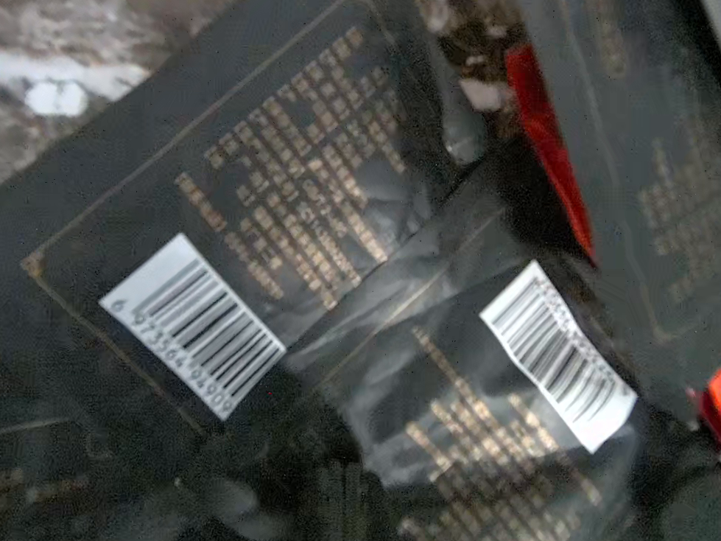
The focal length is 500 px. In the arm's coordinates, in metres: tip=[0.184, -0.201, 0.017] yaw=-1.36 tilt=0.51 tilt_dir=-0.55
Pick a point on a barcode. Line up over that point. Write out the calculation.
Barcode: at (560, 357)
Going straight down, the gripper lands at: (343, 474)
Offset right in the picture: about 0.038 m
Offset up in the picture: about 0.025 m
Picture right, in the arm's axes = (cos(yaw), sin(yaw)) = (cos(-1.36), sin(-1.36)) = (0.209, -0.978)
Picture up, in the arm's axes = (-sin(yaw), cos(yaw)) = (0.978, 0.209)
Move = offset right * picture right + offset up * picture up = 0.038 * (0.209, -0.978) + 0.025 * (0.978, 0.209) = (0.032, -0.032) m
Target = tip + move = (0.184, -0.201) + (0.032, -0.032) = (0.216, -0.233) m
Distance to move = sqrt(0.032^2 + (-0.032)^2) = 0.045 m
Already lined up (within 0.02 m)? 0.045 >= 0.02, so no
